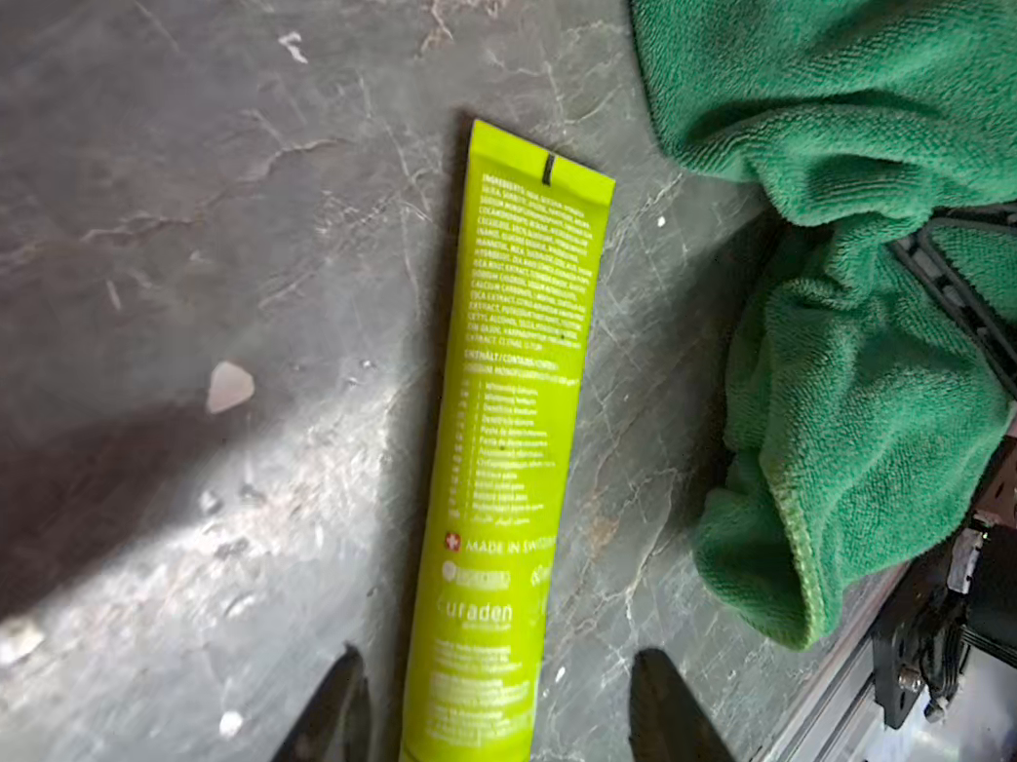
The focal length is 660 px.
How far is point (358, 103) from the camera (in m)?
0.129
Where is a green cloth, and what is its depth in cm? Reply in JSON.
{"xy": [854, 71], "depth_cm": 16.4}
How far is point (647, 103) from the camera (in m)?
0.182
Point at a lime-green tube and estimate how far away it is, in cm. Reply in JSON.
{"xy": [536, 202], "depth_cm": 15.0}
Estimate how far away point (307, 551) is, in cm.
13.5
